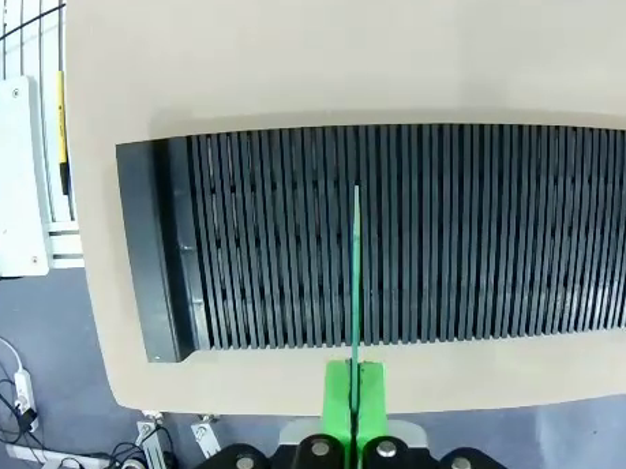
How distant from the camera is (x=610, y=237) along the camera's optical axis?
36.1 centimetres

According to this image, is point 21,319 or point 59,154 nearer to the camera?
point 59,154

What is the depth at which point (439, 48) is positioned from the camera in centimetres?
35.7

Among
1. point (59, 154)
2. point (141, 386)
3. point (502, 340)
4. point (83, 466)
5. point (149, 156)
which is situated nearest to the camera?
point (149, 156)

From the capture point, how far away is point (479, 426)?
57.56 inches

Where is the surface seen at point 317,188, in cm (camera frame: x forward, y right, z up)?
(36.8, 0.3, 3.5)

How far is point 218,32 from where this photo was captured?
0.362 m

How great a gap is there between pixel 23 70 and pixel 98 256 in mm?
288

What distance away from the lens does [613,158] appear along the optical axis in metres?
0.345

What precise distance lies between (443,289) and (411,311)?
0.105ft

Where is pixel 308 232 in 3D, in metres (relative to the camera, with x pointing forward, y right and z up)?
(0.375, -0.003, 0.002)

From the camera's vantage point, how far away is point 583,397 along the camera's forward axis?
0.419 metres

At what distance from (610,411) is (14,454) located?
7.591 feet

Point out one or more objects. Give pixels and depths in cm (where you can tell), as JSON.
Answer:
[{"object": "rack", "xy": [495, 231], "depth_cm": 36.7}, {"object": "BCB", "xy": [356, 286]}]

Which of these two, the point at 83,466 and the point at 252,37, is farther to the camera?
the point at 83,466

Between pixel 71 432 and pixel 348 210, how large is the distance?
1668 mm

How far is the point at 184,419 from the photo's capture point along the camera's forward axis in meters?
1.468

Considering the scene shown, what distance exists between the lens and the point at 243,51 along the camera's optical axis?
36.5cm
